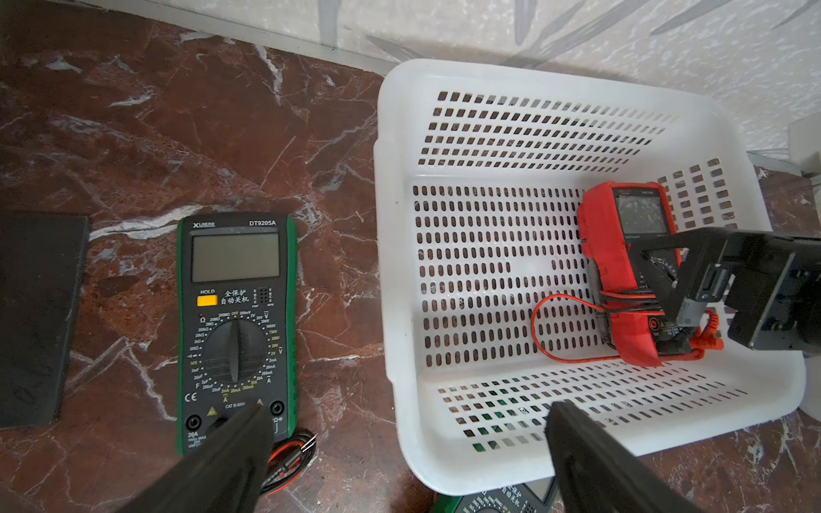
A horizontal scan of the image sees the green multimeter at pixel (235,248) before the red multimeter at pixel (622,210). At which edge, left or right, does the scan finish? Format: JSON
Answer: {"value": "right"}
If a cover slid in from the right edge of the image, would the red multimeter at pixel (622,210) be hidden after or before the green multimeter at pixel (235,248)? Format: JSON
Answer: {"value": "before"}
